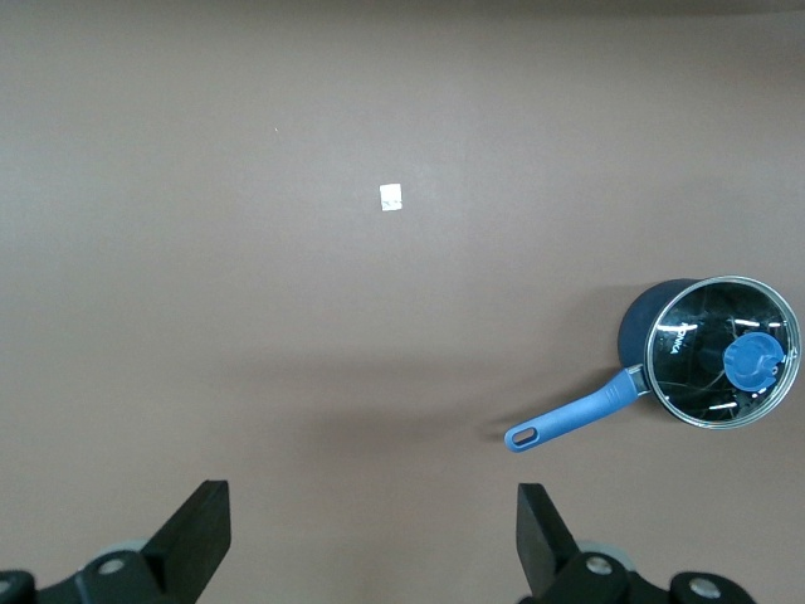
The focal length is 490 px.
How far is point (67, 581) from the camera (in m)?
0.104
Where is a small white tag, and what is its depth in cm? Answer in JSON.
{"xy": [390, 191], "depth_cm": 59.6}
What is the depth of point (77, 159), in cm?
58.8
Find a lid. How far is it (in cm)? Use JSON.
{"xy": [722, 357], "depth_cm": 49.8}
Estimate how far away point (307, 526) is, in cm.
63.6
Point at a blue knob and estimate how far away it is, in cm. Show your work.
Location: (752, 357)
Opposite edges: (741, 336), (767, 386)
Size in the image = √((767 − 741)² + (386 − 336)²) = 56 px
Real size ≈ 5.9 cm
Distance from the camera = focal length × real size ÷ size in the image = 490 × 5.9 ÷ 56 = 51.6 cm
